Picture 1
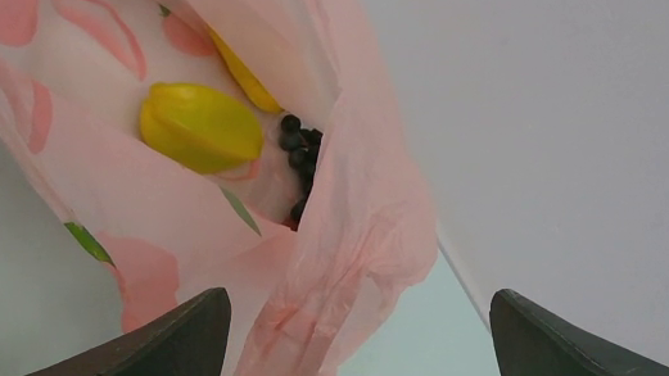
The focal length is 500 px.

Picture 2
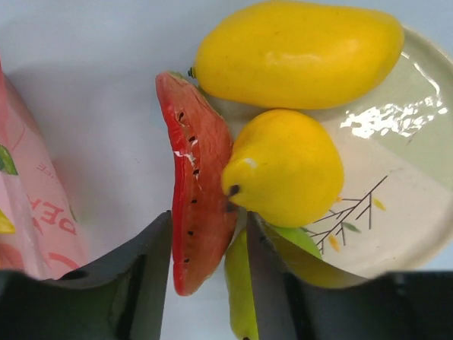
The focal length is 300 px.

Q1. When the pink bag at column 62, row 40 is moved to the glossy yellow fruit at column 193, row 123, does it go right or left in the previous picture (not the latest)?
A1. right

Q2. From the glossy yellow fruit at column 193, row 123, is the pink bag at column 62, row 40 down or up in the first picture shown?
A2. up

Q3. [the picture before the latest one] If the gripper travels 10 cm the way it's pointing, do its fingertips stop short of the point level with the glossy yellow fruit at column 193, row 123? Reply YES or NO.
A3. YES

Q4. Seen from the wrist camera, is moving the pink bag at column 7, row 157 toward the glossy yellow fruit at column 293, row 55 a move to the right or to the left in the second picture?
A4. right

